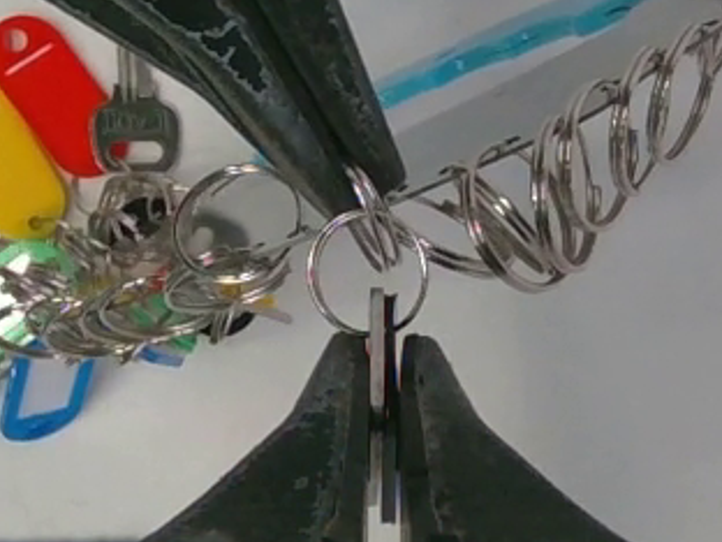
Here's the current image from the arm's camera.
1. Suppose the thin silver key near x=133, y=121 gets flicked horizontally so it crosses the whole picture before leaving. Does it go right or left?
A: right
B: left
A
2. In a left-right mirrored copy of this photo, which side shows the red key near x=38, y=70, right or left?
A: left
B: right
B
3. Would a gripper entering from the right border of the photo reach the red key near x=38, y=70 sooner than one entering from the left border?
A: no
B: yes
A
